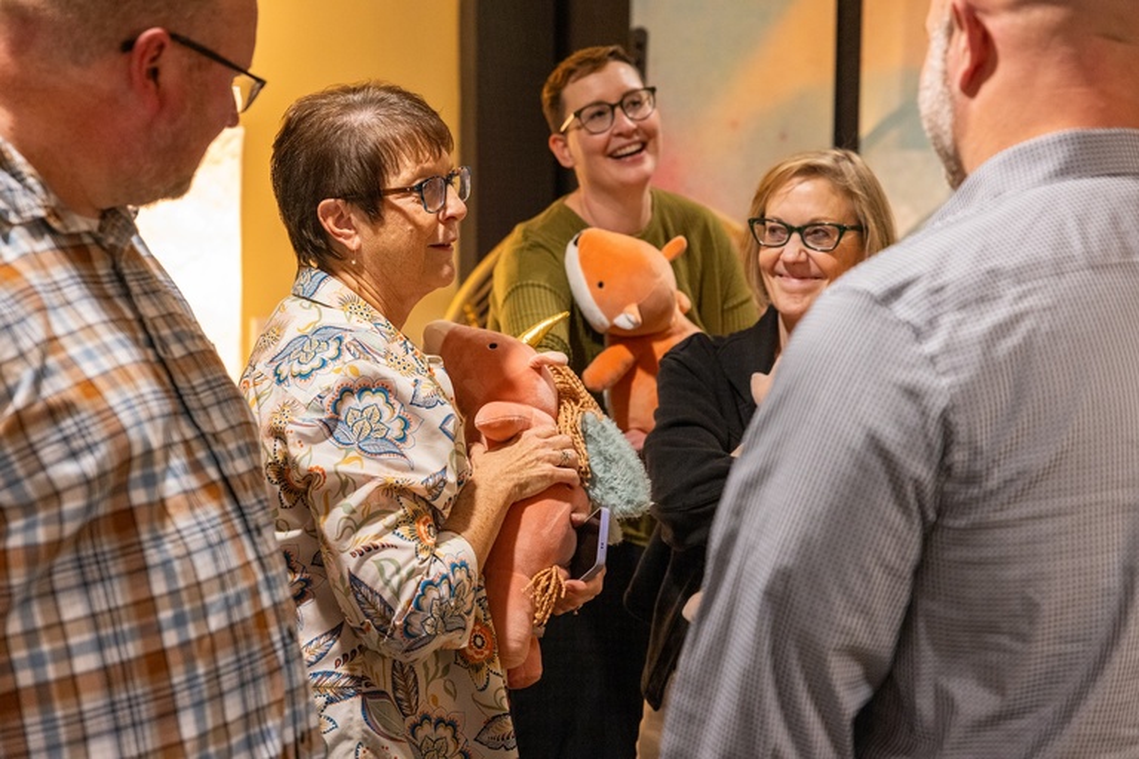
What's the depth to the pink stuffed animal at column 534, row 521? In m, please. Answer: 2.57
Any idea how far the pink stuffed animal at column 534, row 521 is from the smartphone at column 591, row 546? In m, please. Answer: 0.11
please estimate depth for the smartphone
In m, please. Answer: 2.65
